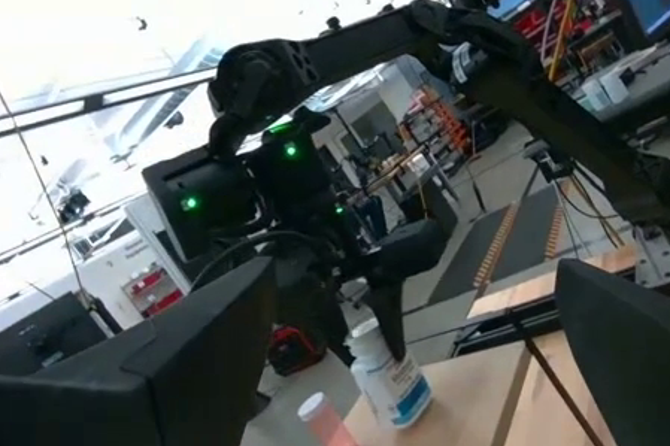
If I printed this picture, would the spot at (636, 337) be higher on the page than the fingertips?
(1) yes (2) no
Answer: 2
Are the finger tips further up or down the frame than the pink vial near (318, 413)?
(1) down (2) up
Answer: 2
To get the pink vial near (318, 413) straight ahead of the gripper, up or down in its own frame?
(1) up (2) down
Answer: 2
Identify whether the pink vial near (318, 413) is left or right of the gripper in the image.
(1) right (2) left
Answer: 2
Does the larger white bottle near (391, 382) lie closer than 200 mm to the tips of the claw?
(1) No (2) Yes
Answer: 1
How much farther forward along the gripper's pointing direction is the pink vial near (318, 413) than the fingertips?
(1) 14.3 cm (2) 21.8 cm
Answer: 2
